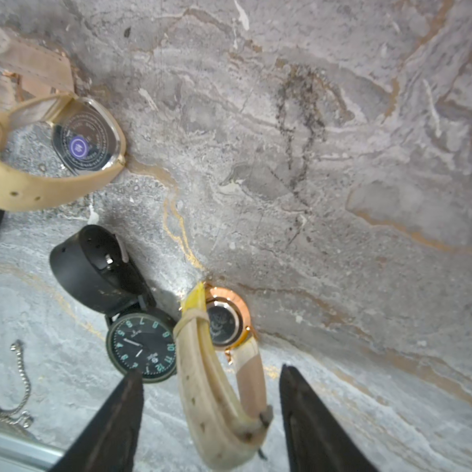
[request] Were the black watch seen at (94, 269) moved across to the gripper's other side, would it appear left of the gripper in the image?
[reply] no
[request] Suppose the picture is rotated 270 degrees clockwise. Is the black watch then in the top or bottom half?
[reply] bottom
